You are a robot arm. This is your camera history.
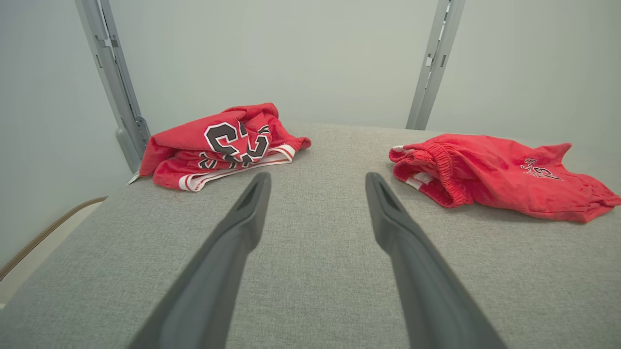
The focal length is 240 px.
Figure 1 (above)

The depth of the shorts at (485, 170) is 27.8 cm.
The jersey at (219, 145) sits 31.2 cm from the camera.
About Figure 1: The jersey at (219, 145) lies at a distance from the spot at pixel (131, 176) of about 69.7 cm.
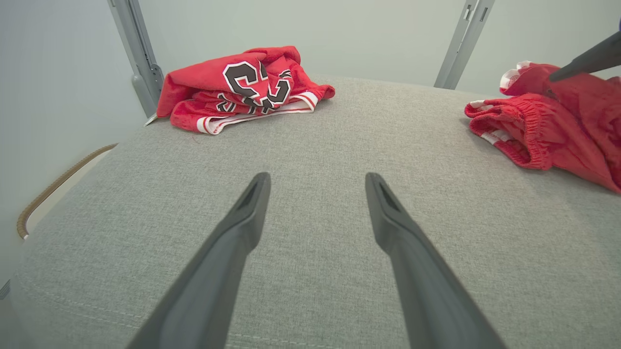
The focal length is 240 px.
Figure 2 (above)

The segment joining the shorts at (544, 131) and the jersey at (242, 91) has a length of 35.5 cm.
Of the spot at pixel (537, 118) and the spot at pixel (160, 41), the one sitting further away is the spot at pixel (160, 41).
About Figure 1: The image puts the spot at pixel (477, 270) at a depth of 23.5 cm.
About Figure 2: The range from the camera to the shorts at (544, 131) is 26.0 cm.
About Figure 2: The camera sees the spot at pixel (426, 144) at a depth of 30.5 cm.
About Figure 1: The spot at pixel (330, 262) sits 23.7 cm from the camera.
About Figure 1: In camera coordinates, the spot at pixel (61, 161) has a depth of 53.9 cm.
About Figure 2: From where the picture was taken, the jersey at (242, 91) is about 29.2 cm away.
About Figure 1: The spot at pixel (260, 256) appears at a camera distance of 23.9 cm.
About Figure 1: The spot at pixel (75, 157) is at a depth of 58.0 cm.
